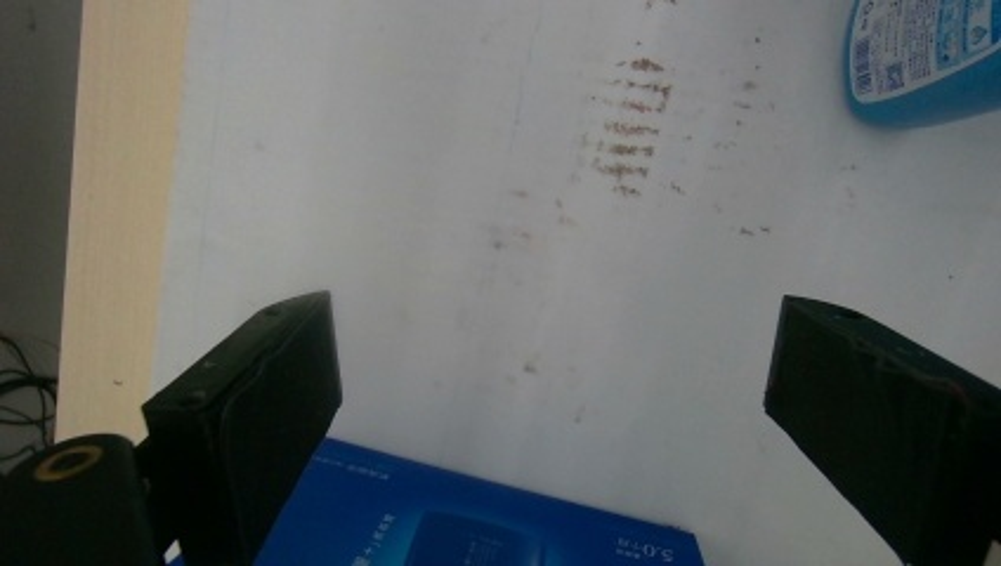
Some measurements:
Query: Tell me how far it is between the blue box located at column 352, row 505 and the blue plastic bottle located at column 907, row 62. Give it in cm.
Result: 33.1 centimetres
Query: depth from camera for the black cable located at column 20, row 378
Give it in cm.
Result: 116.0 centimetres
